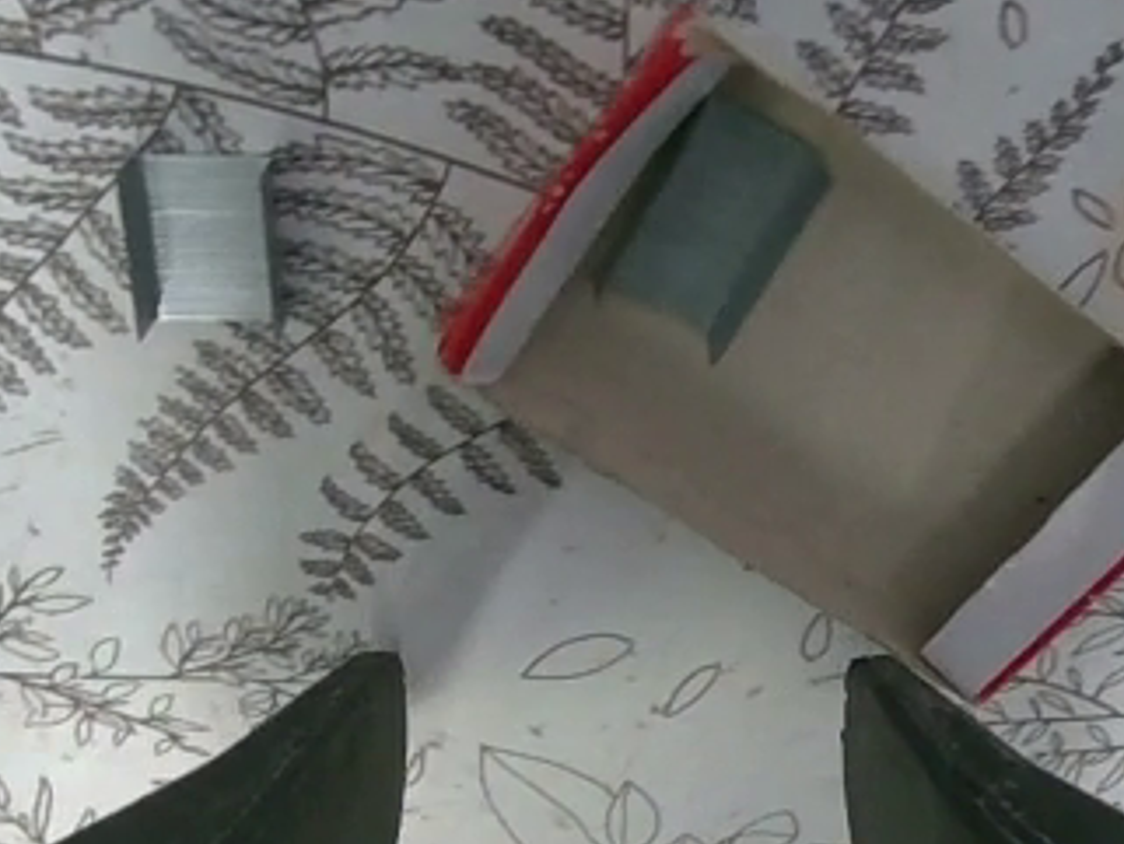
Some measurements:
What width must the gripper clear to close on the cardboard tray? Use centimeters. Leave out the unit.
4.0
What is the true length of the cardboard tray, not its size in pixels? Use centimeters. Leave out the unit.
6.9
